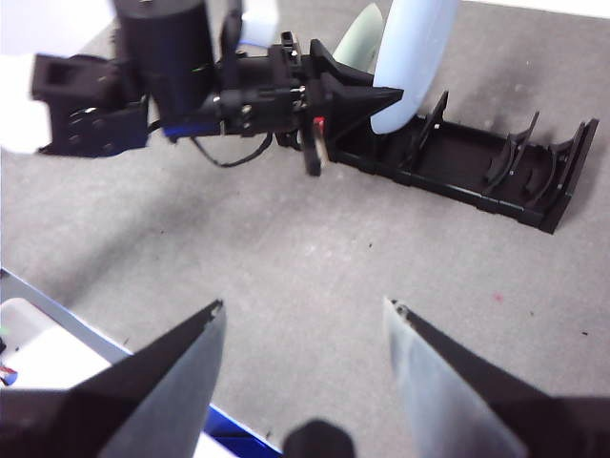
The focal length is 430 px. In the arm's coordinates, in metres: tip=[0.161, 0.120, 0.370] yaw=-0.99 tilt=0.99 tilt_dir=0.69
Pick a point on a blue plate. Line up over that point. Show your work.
Blue plate: pixel (415, 57)
Where the gripper would land: below the picture
Error right in the picture ≈ 0.072 m
Error up in the picture ≈ 0.278 m
Picture right, in the arm's axes = (cos(yaw), sin(yaw)) = (cos(-0.99), sin(-0.99)) = (0.549, -0.836)
Picture up, in the arm's axes = (-sin(yaw), cos(yaw)) = (0.836, 0.549)
Move = error right * picture right + error up * picture up = 0.072 * (0.549, -0.836) + 0.278 * (0.836, 0.549) = (0.272, 0.092) m
Target = tip + move = (0.161, 0.120) + (0.272, 0.092) = (0.433, 0.212) m
Distance to move = sqrt(0.272^2 + 0.092^2) = 0.287 m
Lined up before the move (within 0.02 m)? 0.287 >= 0.02, so no
